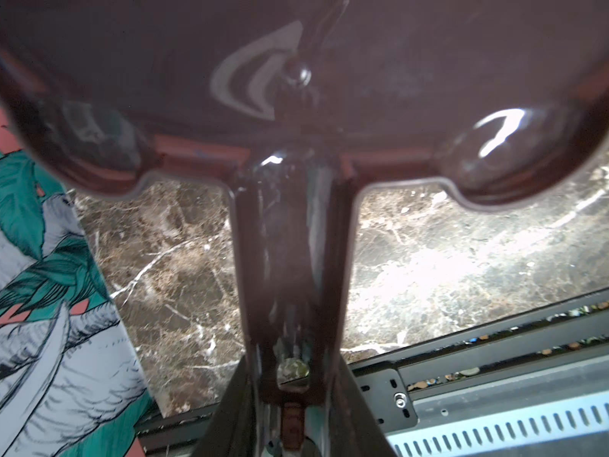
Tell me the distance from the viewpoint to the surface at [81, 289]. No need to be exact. 40 cm
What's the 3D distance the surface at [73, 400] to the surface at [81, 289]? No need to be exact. 15 cm
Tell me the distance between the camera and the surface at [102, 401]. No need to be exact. 38 cm
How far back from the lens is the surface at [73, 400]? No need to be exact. 35 cm
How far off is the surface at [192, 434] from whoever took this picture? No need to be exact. 38 cm
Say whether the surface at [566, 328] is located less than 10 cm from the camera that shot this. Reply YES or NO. NO
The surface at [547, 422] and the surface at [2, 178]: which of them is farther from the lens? The surface at [2, 178]
